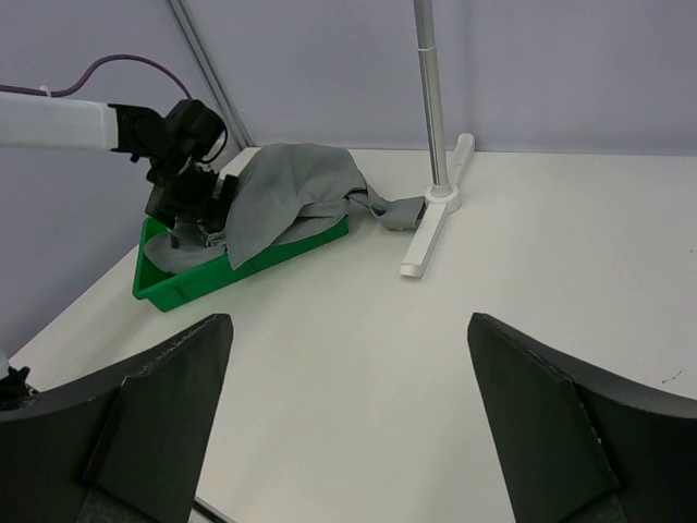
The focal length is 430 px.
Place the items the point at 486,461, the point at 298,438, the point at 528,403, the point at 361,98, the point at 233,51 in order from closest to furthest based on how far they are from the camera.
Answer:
the point at 528,403
the point at 486,461
the point at 298,438
the point at 361,98
the point at 233,51

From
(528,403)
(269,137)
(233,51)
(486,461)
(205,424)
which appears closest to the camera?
(528,403)

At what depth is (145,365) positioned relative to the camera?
0.096m

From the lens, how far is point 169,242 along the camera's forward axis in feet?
2.356

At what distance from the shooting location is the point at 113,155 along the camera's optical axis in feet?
2.841

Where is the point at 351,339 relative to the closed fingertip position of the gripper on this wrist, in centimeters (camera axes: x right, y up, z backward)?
(-0.1, -7.7, -41.5)

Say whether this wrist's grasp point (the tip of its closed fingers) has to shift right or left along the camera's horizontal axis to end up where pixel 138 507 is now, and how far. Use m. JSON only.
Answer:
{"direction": "left", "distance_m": 0.042}

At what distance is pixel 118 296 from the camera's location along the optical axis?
0.783 meters

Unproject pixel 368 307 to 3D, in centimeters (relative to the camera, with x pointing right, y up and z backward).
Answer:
(2.2, -5.8, -59.6)

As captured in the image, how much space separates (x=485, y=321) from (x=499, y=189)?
2.040ft

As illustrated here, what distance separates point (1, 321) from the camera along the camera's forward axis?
29.71 inches

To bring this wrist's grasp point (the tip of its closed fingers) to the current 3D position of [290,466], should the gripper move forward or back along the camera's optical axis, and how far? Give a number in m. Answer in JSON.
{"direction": "forward", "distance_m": 0.312}

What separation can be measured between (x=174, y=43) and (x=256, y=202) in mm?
520

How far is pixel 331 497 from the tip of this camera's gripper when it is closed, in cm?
35.1

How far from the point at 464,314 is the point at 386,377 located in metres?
0.130

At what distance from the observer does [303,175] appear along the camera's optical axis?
691 millimetres

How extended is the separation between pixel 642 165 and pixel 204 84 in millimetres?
925

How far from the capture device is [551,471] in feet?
0.295

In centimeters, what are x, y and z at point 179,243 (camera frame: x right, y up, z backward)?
(-29.3, 3.8, -71.8)

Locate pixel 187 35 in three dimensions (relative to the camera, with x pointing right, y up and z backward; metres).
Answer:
(-0.368, 0.515, -0.942)

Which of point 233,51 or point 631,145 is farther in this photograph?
point 233,51

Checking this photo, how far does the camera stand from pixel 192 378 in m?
0.115

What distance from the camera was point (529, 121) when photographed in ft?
2.439

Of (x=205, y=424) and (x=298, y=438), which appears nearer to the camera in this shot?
(x=205, y=424)

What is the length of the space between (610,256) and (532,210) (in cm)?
13.8

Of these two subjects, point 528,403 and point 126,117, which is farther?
point 126,117

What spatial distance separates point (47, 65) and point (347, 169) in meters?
0.565
